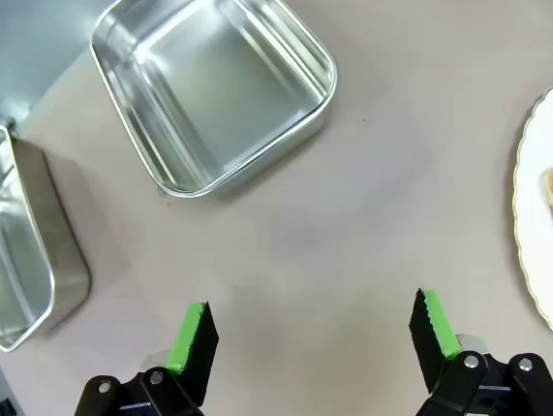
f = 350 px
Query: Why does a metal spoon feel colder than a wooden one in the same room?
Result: Metal conducts heat away from your hand faster than wood does.
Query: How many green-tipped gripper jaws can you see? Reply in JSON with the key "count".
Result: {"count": 2}
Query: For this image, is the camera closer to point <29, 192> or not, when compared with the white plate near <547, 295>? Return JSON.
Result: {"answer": false}
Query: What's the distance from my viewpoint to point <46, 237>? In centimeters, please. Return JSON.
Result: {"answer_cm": 23.2}
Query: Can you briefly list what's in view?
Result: Two metal trays, part of a white plate, gripper jaws
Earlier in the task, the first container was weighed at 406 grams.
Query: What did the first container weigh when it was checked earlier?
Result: It weighed 406 grams.
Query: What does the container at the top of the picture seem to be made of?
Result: It seems to be made of shiny metal, perhaps stainless steel.
